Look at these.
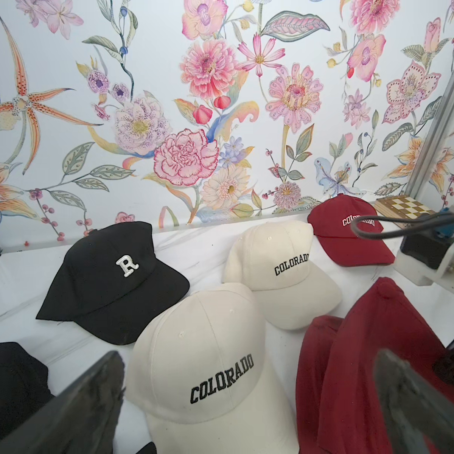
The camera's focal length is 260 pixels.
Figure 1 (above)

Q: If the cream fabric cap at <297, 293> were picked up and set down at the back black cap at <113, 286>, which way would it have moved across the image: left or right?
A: left
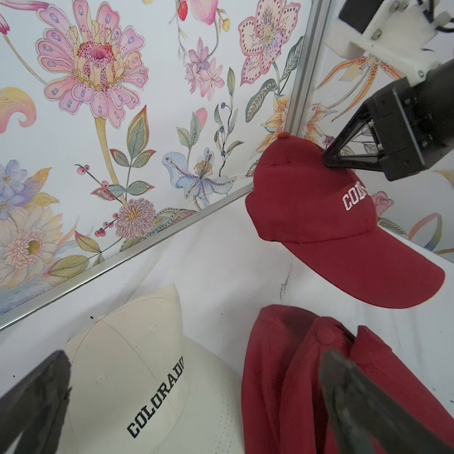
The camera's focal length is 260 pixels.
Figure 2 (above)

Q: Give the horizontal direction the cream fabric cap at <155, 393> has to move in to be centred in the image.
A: right
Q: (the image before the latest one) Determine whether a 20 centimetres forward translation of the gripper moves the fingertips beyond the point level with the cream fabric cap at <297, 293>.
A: no
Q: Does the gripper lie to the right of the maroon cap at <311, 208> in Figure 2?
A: no
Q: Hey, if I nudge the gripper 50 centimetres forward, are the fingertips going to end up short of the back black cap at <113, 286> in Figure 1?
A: no
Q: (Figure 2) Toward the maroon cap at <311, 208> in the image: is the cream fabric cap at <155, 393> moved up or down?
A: up
